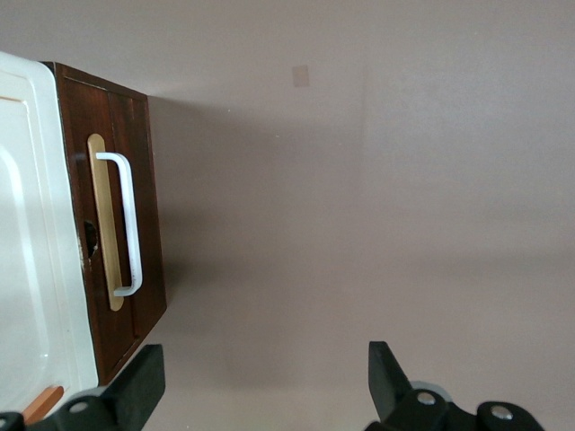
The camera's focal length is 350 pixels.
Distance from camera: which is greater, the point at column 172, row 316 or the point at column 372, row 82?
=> The point at column 172, row 316.
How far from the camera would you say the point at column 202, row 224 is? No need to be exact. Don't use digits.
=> Fifty-six centimetres.
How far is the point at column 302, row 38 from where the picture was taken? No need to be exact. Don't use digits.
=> Fifty centimetres.
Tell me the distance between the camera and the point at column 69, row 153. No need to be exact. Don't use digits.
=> Thirty-four centimetres.
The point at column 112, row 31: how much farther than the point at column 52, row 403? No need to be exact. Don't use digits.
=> Nineteen centimetres.
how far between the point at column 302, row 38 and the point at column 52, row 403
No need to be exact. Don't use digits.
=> Fifty-one centimetres.
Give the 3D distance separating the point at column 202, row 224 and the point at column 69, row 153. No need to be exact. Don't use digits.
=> Twenty-four centimetres.
